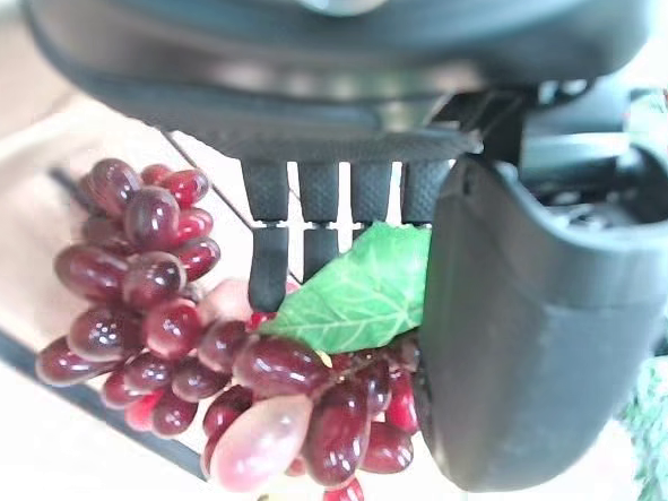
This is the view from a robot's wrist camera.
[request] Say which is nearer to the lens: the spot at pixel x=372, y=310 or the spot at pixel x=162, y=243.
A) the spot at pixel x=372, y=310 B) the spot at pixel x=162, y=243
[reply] A
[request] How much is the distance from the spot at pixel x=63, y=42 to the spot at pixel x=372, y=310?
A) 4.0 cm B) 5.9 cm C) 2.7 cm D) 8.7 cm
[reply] D
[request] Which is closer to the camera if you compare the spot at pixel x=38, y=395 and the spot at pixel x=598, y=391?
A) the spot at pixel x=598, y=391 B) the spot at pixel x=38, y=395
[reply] A
